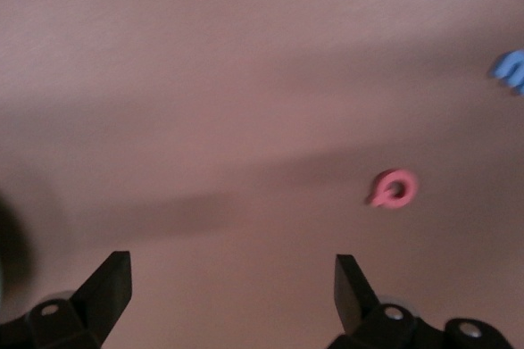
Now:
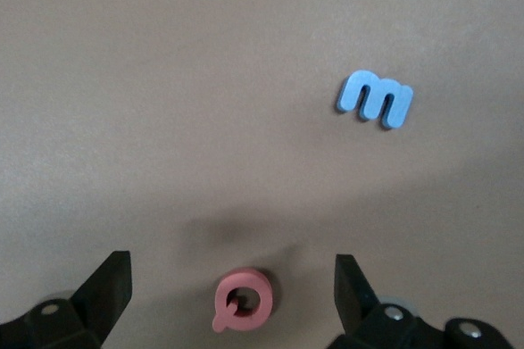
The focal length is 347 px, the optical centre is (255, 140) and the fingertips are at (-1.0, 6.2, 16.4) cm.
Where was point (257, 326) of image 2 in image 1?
[404, 204]
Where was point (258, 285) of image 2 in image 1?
[411, 179]
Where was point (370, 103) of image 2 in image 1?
[515, 74]
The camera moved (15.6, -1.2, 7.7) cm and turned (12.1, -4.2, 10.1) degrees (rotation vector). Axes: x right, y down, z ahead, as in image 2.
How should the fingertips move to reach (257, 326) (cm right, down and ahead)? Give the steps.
Match in image 1: (404, 204)
Lens distortion: small
Without the rotation = (404, 204) rotated by (-12.1, 4.2, -10.1) degrees = (462, 255)
Parallax in x = 462 − 257 = 205 px
Pixels from centre = 462 − 255 = 207 px
Depth = (focal length × move right − pixels from centre × move ahead) ÷ parallax = (347 × 15.6 − 207 × 7.7) ÷ 205 = (5413.2 − 1593.9) ÷ 205 = 3819.3 ÷ 205 = 18.6 cm
Right of the camera = (x − centre x) × depth ÷ focal length = (257 − 255) × 18.6 ÷ 347 = 0.1 cm
Down from the camera = (y − centre y) × depth ÷ focal length = (326 − 140) × 18.6 ÷ 347 = 10.0 cm
Offset = (right, down, depth) − fingertips = (0.1, 10.0, 18.6) − (-1.0, 6.2, 16.4) = (1.1, 3.8, 2.2) cm
Is that point where the fingertips would close? no
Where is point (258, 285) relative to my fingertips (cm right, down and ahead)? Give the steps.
Match in image 1: (411, 179)
Lens distortion: small
Without the rotation = (411, 179) rotated by (-12.1, 4.2, -10.1) degrees = (461, 226)
Parallax in x = 461 − 258 = 203 px
Pixels from centre = 461 − 255 = 206 px
Depth = (focal length × move right − pixels from centre × move ahead) ÷ parallax = (347 × 15.6 − 206 × 7.7) ÷ 203 = (5413.2 − 1586.2) ÷ 203 = 3827 ÷ 203 = 18.9 cm
Right of the camera = (x − centre x) × depth ÷ focal length = (258 − 255) × 18.9 ÷ 347 = 0.2 cm
Down from the camera = (y − centre y) × depth ÷ focal length = (285 − 140) × 18.9 ÷ 347 = 7.9 cm
Offset = (right, down, depth) − fingertips = (0.2, 7.9, 18.9) − (-1.0, 6.2, 16.4) = (1.2, 1.7, 2.5) cm
Is that point where the fingertips would close? no
